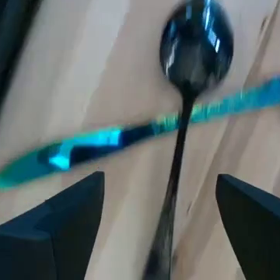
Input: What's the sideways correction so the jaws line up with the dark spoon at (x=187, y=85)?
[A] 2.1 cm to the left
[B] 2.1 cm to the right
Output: B
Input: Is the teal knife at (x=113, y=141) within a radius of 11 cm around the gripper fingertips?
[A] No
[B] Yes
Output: B
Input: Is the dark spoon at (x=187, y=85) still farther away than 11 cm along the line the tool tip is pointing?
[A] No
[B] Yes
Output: A
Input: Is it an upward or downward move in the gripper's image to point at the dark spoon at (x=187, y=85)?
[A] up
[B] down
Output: A
